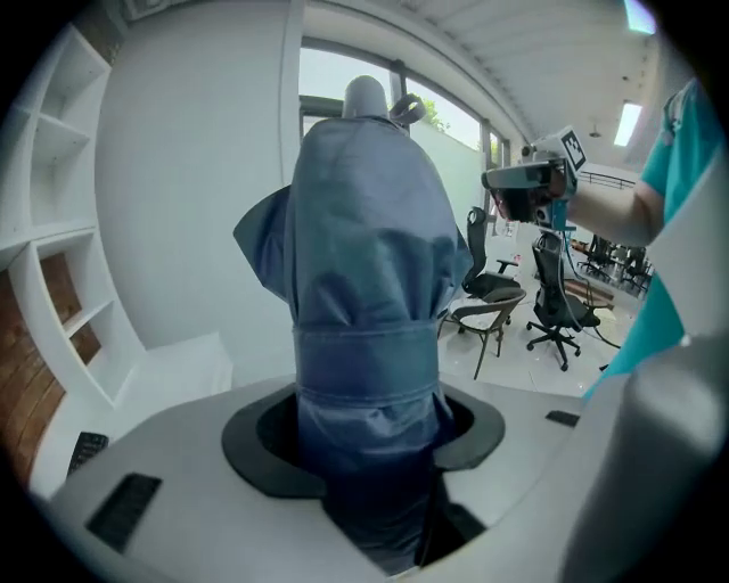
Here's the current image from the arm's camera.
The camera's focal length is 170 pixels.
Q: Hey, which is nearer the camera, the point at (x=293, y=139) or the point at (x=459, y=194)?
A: point at (x=293, y=139)
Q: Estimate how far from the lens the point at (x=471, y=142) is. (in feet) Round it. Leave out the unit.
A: 5
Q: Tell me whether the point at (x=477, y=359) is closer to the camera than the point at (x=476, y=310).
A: No
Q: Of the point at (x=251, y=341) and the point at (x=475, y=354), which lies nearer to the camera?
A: point at (x=251, y=341)
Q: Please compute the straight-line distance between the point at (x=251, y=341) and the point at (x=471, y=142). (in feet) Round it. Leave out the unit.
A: 10
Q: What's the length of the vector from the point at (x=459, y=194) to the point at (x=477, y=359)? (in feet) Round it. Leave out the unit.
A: 6
